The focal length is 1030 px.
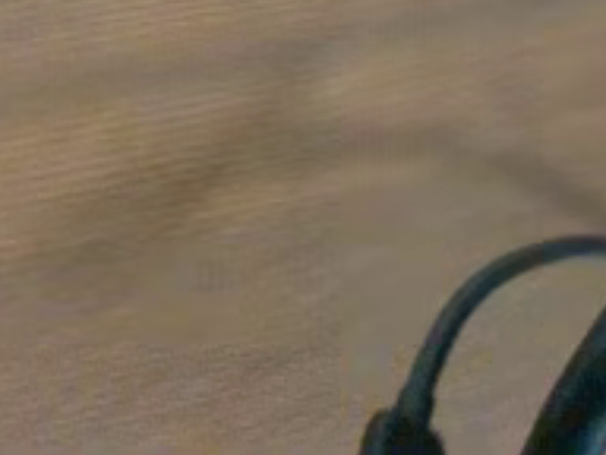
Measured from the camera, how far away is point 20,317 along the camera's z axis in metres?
0.268

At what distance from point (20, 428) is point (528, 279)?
0.130m

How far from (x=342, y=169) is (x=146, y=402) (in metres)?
0.076

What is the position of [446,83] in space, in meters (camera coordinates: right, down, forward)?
(0.040, -0.040, 0.282)

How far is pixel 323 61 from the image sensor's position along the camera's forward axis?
0.281 metres

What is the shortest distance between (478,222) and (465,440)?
0.058 m

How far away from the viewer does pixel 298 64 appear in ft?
0.922

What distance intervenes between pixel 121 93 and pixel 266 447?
97 millimetres

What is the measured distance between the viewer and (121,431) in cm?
26.4

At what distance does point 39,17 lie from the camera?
11.01 inches

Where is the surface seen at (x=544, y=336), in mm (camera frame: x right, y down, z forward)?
(65, 30, 272)

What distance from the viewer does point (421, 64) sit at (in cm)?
28.3

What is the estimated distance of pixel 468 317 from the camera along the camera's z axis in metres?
0.272

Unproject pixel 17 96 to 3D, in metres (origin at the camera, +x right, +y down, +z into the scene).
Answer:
(-0.069, -0.033, 0.276)

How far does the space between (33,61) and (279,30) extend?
6.1cm

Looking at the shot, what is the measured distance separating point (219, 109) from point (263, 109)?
0.011m

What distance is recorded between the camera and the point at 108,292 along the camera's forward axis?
0.884 ft

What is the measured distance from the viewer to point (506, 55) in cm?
28.4
